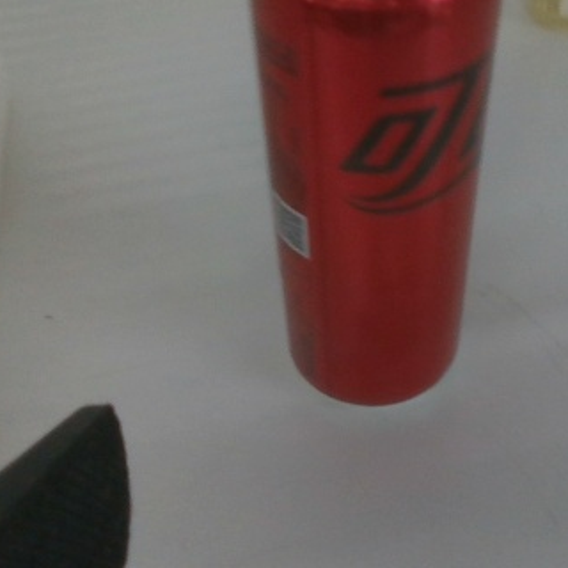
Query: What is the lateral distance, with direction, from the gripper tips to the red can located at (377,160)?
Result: 0.2 centimetres right to line up with the red can located at (377,160).
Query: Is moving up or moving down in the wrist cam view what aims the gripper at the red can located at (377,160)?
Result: Shift up.
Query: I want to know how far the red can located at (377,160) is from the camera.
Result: It's roughly 17.8 centimetres from the lens.
